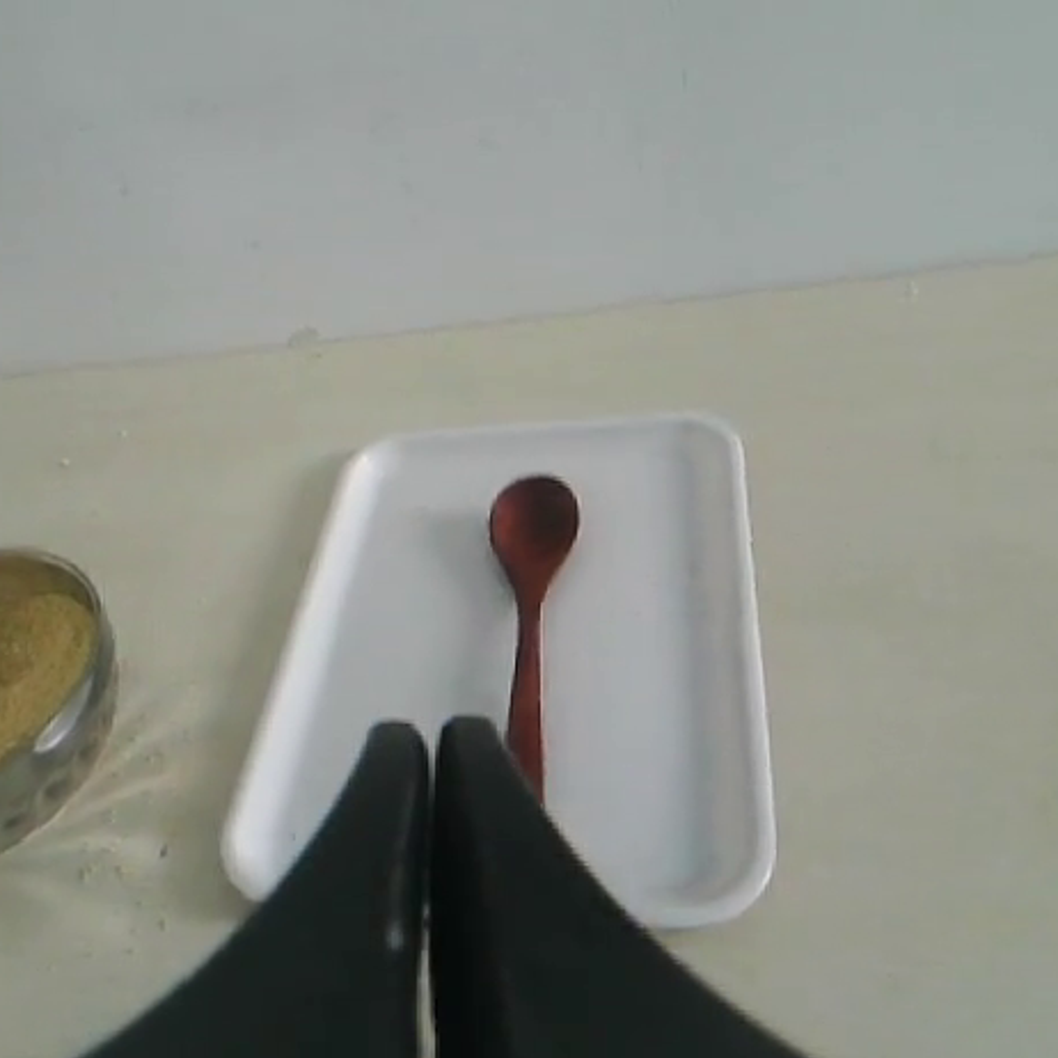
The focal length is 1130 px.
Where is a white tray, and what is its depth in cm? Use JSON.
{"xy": [658, 798], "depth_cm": 40.4}
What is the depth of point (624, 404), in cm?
58.2
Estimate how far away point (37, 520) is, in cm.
60.7
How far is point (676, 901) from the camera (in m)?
0.371
